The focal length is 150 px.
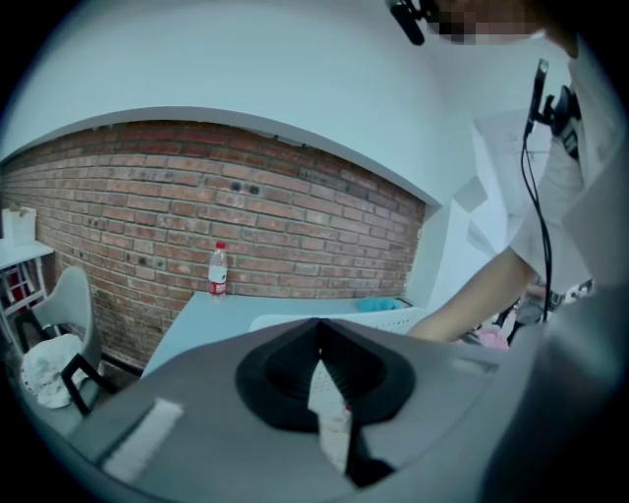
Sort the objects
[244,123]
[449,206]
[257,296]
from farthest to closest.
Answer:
1. [449,206]
2. [257,296]
3. [244,123]

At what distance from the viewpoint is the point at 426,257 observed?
34.67 inches

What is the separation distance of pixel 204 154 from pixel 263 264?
0.51 metres

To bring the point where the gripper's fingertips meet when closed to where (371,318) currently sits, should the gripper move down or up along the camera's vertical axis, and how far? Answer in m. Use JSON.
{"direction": "down", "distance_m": 0.078}

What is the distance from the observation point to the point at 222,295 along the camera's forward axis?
1.640ft

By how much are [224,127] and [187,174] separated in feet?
0.78

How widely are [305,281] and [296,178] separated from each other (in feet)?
1.51

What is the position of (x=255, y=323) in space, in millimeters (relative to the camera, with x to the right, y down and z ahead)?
(-78, 98, 168)

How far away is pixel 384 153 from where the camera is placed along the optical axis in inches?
21.97

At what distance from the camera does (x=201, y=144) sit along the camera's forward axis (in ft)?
1.40

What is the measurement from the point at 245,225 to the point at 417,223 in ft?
3.41

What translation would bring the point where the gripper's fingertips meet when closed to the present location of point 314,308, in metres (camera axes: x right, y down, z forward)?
(-0.021, 0.221, 0.508)

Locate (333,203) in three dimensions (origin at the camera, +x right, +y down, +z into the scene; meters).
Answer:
(0.077, -0.196, 0.665)

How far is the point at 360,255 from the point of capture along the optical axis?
2.518 feet

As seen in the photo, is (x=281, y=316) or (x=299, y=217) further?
(x=299, y=217)

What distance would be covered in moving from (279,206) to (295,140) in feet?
0.95

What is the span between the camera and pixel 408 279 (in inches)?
38.00

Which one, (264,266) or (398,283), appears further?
(398,283)

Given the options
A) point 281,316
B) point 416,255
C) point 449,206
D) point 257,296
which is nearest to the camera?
point 281,316

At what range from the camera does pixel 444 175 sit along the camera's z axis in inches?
29.75

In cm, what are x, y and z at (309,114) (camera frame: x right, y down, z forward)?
(-2.8, -46.9, 42.4)

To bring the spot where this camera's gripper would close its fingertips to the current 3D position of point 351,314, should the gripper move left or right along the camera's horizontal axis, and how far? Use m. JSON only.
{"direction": "right", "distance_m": 0.050}

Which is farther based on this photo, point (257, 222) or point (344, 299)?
point (344, 299)

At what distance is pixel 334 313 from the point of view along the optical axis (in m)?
0.60

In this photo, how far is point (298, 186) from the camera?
59.5 centimetres

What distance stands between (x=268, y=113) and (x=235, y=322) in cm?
70.0

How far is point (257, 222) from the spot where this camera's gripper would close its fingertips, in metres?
0.54
